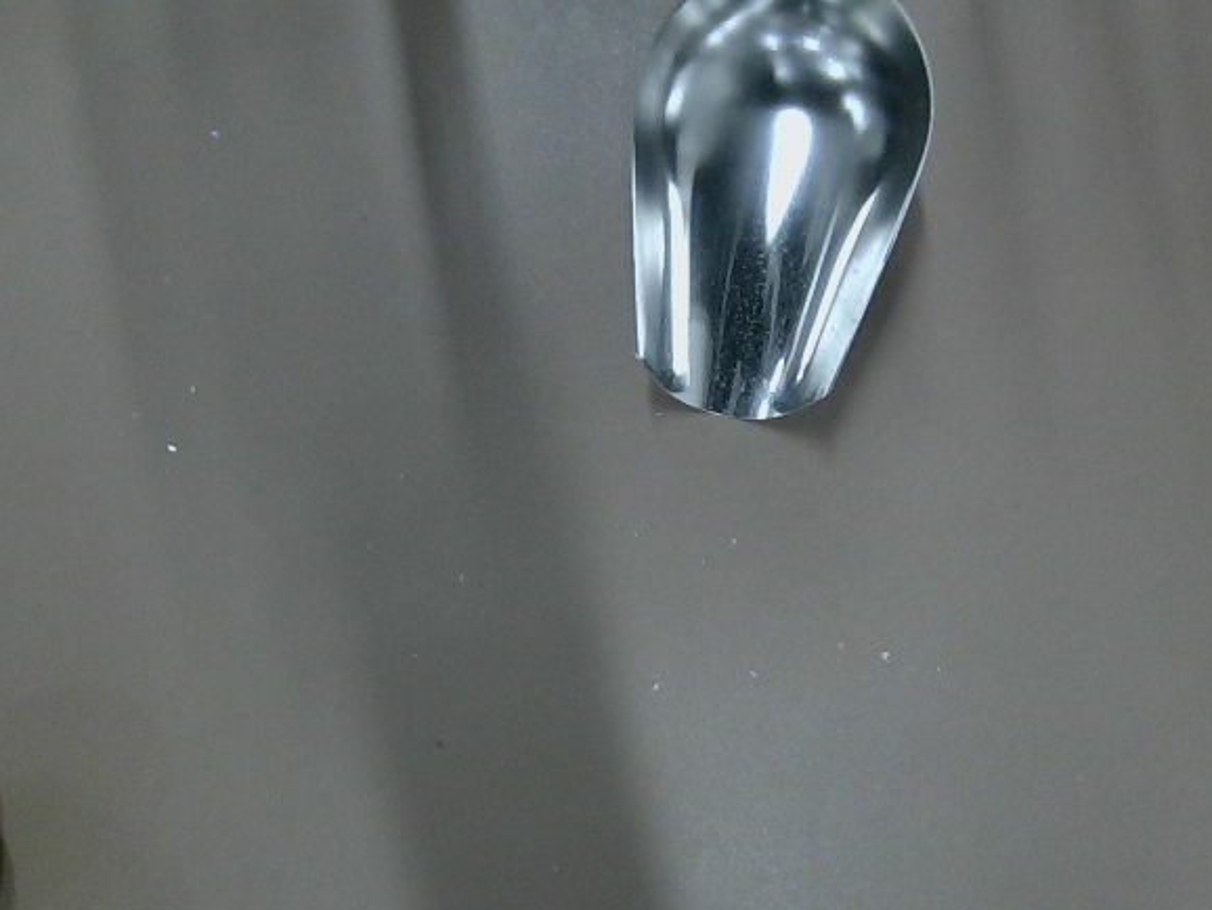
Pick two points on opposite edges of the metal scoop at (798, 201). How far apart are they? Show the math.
Physical size ~ 9.2 cm
Edge pixels: (634, 201), (909, 201)
Size in pixels = 909 - 634 = 275 px
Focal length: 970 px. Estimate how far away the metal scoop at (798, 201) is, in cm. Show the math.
Distance from the camera = focal length * physical size / size in pixels = 970 * 9.2 / 275 = 32.5 cm
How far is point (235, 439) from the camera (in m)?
0.359
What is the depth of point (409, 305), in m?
0.356
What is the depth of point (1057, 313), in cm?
34.4
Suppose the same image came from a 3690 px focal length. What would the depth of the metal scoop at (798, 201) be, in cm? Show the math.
Distance from the camera = focal length * physical size / size in pixels = 3690 * 9.2 / 275 = 123.4 cm
